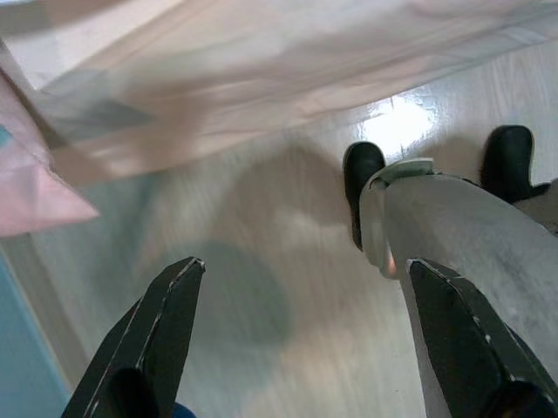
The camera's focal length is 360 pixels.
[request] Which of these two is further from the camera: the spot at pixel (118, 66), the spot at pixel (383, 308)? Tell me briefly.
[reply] The spot at pixel (383, 308) is further away.
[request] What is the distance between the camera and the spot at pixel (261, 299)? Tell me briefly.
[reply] Looks like 68.3cm.
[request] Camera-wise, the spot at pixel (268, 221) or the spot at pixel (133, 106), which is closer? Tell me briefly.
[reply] It looks like the spot at pixel (133, 106) is nearer.
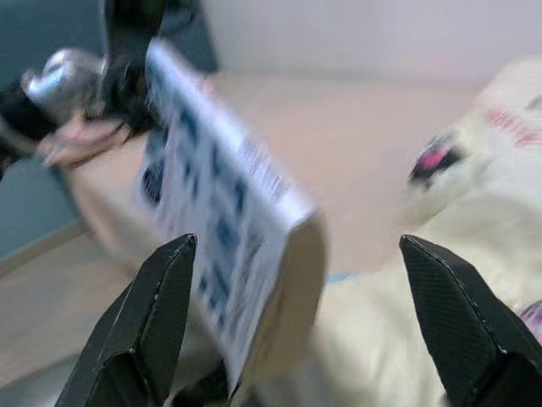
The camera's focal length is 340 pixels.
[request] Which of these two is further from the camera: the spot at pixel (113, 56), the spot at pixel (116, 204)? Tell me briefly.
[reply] The spot at pixel (116, 204) is further away.
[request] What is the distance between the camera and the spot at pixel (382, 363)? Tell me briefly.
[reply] Looks like 30.5cm.
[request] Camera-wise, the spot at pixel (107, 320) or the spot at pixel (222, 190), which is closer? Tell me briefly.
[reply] It looks like the spot at pixel (107, 320) is nearer.
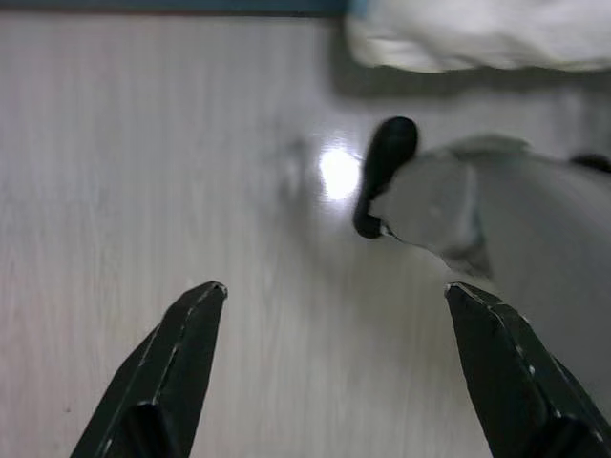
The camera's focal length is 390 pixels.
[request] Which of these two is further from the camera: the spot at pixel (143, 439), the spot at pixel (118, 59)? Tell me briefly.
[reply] The spot at pixel (118, 59) is further away.
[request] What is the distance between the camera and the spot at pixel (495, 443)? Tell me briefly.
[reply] Looks like 8.4cm.
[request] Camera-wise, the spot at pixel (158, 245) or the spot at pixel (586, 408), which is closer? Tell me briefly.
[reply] It looks like the spot at pixel (586, 408) is nearer.
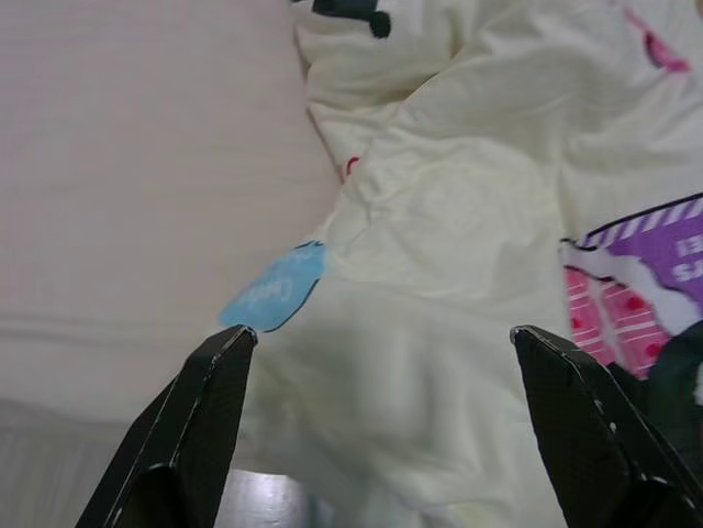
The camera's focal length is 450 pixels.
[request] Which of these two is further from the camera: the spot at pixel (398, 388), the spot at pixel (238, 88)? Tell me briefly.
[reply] The spot at pixel (238, 88) is further away.
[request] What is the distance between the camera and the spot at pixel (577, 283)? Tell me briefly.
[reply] Looks like 28.6cm.
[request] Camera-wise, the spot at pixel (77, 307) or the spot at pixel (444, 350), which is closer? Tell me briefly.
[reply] It looks like the spot at pixel (444, 350) is nearer.
